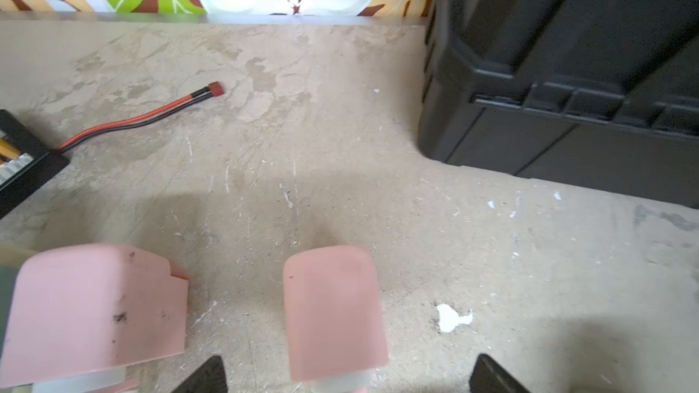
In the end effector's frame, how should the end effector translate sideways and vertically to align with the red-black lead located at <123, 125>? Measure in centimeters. Aligning the claw with the red-black lead located at <123, 125> in the tool frame takes 21.3 cm to the left and 4.9 cm up.
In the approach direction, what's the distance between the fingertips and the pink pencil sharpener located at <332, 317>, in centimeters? The pink pencil sharpener located at <332, 317> is 4.2 cm ahead.
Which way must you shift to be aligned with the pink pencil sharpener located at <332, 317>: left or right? For the pink pencil sharpener located at <332, 317>, it's left.
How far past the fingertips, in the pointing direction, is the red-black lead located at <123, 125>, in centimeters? About 19.7 cm, forward only.
